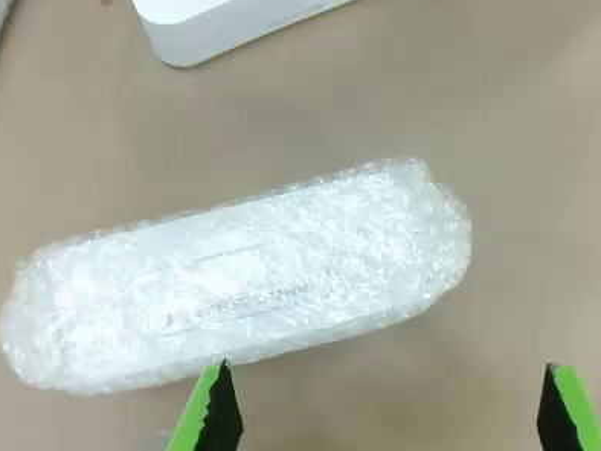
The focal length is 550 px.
> Of the spot at (523,317) and the spot at (221,435), which one is farther from the camera? Answer in JSON.
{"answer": "spot at (523,317)"}
> Distance of the spot at (240,63) from the lens in mm? Answer in JSON.
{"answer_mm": 271}
> How far away does the spot at (418,31) sit from the point where this was shot in mm? Answer in JSON.
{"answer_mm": 274}
> What depth would a depth sensor at the camera report for the spot at (28,134) in mm? Answer in JSON.
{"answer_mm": 266}
> How far into the scene is the spot at (321,145), counting from the camera in mm? Answer in JSON.
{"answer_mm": 264}
> I need the actual distance from the spot at (28,134) to the spot at (418,31), not the on-screen one. I need it in mm. Answer in JSON.
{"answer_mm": 212}
> Find the distance between the spot at (398,326) and the camera. I need it in mm. Answer in JSON.
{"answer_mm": 251}
